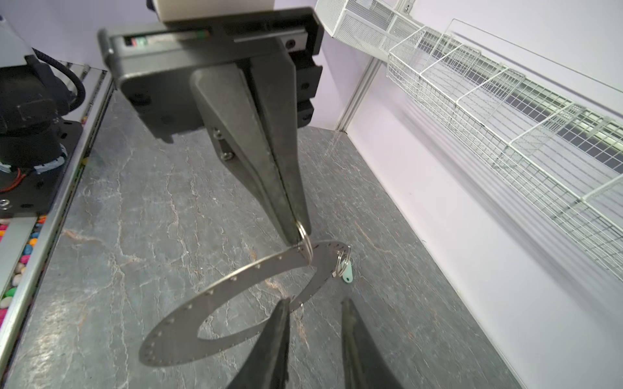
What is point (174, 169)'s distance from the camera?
437 millimetres

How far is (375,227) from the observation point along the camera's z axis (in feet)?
1.850

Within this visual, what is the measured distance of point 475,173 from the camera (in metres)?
0.529

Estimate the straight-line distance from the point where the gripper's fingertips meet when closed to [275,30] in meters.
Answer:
0.118

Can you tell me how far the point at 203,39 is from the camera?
0.277 ft

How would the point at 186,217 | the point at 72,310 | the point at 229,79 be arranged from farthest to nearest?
the point at 186,217 → the point at 72,310 → the point at 229,79

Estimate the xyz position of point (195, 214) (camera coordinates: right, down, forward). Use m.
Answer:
(-0.210, 0.042, 0.389)

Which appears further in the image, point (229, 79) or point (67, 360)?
point (67, 360)

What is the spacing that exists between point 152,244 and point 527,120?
0.715 m

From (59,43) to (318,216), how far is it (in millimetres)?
695

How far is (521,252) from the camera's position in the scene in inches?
17.88

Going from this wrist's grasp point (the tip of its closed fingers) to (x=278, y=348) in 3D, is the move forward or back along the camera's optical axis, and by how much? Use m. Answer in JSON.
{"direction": "back", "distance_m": 0.019}

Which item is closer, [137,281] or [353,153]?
[137,281]

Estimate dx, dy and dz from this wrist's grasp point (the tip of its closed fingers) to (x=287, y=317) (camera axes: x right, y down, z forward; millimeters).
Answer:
(-12, 2, 0)

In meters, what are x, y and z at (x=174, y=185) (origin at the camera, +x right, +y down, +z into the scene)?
(-0.263, -0.007, 0.411)

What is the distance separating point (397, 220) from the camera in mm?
625

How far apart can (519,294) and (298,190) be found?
59.6 centimetres

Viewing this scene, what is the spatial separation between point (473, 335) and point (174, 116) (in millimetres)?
623

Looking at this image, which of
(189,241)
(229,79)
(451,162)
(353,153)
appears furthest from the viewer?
(353,153)

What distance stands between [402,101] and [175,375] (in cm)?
78.8

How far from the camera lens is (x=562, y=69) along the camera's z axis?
393mm

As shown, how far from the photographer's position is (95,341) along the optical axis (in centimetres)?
24.1

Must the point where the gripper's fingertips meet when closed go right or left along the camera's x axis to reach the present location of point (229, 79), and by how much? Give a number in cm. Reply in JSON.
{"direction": "left", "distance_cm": 3.3}

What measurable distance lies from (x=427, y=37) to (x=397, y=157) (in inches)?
12.42

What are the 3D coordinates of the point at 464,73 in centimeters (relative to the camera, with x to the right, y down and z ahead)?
(36.9, -26.3, 53.1)

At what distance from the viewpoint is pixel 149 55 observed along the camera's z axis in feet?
0.248
